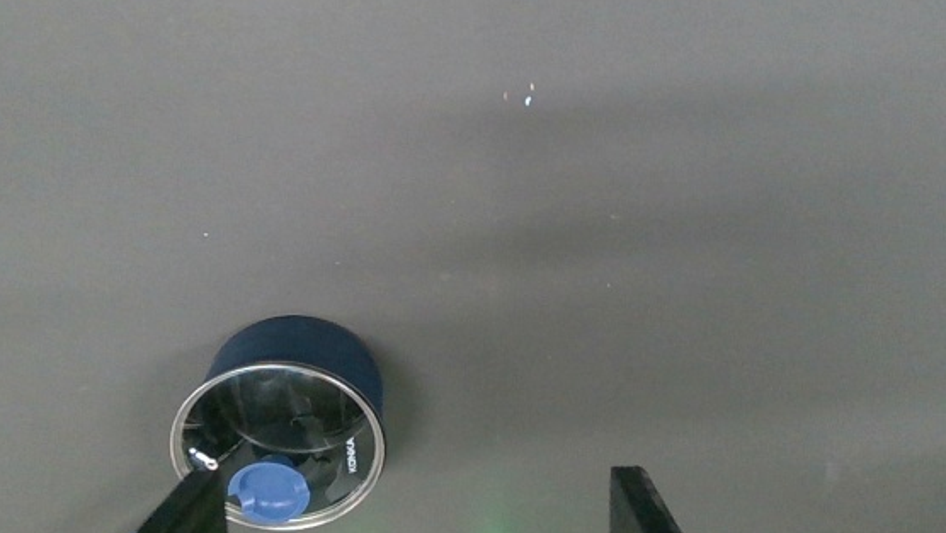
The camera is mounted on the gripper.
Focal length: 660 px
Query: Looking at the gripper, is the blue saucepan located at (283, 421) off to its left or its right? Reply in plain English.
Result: Horizontally, the blue saucepan located at (283, 421) is offset from the gripper to the left.
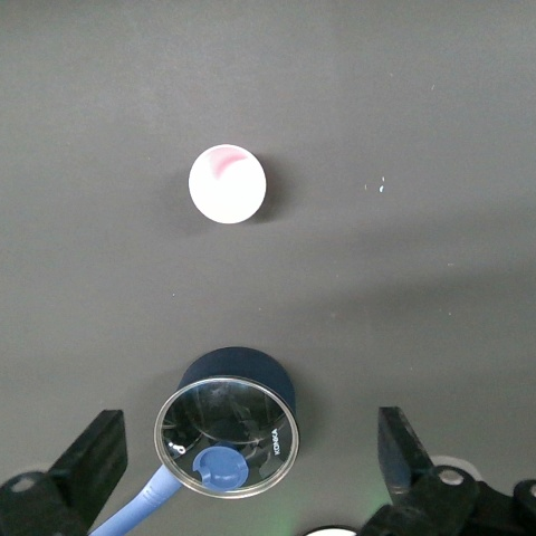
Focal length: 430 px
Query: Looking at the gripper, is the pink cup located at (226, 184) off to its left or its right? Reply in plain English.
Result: Horizontally, the pink cup located at (226, 184) is offset from the gripper to the left.
